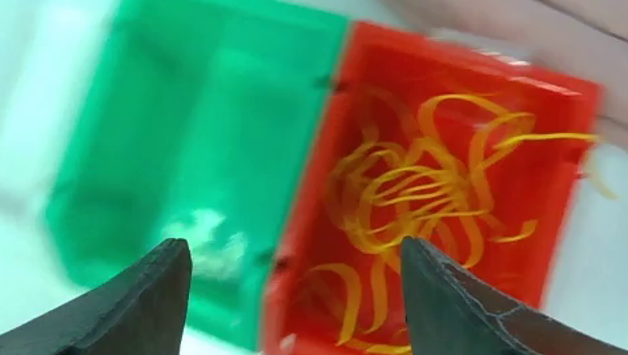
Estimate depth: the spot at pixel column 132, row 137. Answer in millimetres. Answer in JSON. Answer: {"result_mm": 322}
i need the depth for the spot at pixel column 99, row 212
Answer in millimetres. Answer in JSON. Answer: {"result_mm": 313}
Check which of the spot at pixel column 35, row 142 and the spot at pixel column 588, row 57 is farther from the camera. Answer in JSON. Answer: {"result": "spot at pixel column 35, row 142"}
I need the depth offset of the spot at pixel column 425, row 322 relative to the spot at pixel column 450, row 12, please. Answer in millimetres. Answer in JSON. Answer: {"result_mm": -205}
